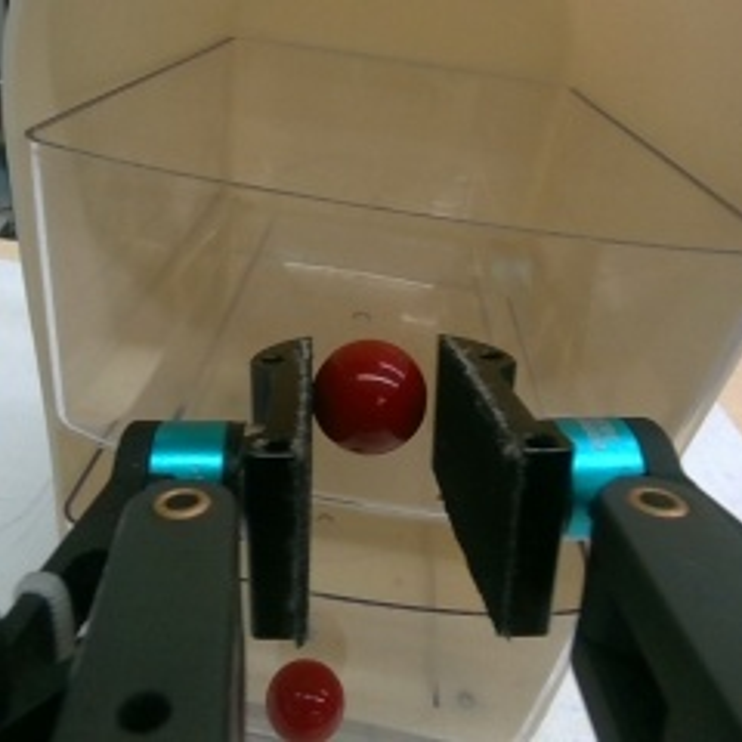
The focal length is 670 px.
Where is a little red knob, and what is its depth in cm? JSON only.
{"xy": [366, 378], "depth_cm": 10.5}
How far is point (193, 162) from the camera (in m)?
0.204
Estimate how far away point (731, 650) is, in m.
0.051
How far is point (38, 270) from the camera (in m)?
0.122
